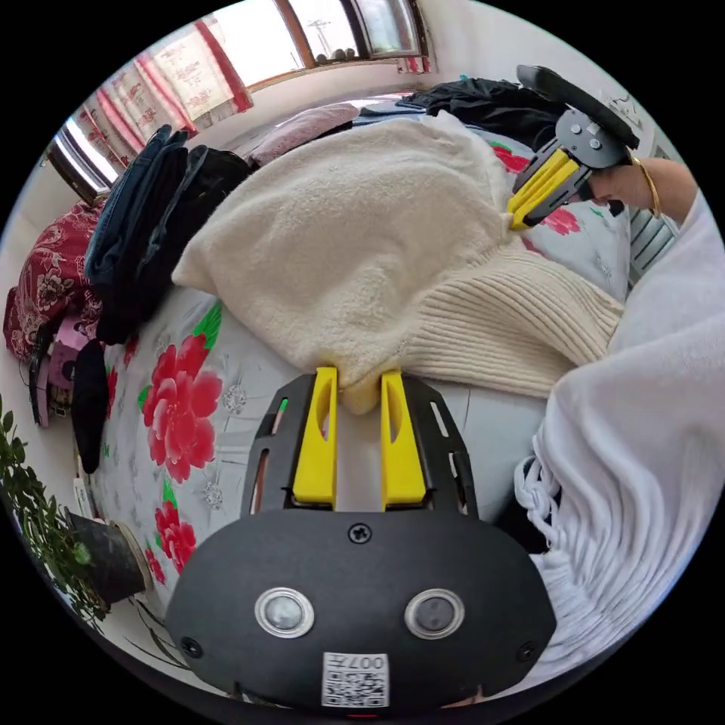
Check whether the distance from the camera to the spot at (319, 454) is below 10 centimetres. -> yes
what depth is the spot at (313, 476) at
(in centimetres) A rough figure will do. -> approx. 7 centimetres
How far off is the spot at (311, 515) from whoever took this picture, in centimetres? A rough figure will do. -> approx. 5 centimetres
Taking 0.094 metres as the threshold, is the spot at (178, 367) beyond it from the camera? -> yes
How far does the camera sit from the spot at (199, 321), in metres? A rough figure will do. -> approx. 0.25 metres
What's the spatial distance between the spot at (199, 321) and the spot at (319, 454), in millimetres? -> approx. 298 millimetres
